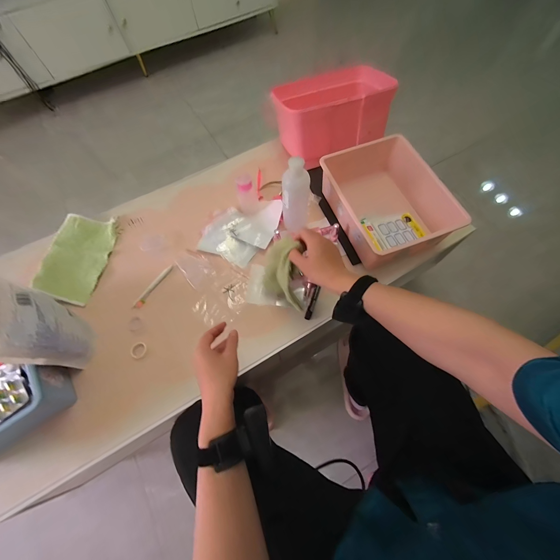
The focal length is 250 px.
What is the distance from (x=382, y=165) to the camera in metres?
0.70

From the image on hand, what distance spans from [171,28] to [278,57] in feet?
2.57

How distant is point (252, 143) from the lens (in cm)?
133.0

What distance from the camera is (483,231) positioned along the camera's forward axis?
133.4cm

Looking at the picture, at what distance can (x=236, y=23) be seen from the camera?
1.74m

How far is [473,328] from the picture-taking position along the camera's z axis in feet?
0.96

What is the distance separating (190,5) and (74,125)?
101.2 centimetres

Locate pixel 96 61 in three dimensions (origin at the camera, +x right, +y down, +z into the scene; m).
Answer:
(-1.076, -1.283, 1.489)

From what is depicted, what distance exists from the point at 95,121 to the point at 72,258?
142.5 centimetres

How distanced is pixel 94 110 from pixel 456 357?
218.3 centimetres

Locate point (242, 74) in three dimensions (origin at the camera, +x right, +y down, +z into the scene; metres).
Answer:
(-0.273, -1.506, 1.857)

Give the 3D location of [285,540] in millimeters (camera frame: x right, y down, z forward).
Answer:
(7, 382, 371)

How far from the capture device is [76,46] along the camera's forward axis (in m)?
1.40

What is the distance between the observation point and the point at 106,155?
1.53 metres

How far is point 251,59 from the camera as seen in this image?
6.076 ft

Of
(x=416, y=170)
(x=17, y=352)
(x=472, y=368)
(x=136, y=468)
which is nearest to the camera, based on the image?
(x=472, y=368)

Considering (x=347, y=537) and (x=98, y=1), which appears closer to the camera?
(x=347, y=537)

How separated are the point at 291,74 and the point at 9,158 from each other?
2027mm

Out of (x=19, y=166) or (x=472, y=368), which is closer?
(x=472, y=368)

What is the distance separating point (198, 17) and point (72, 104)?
94.6cm

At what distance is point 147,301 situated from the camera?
0.62m

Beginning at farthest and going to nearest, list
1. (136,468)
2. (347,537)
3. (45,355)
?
(136,468)
(45,355)
(347,537)

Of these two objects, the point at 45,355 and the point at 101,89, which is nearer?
the point at 45,355
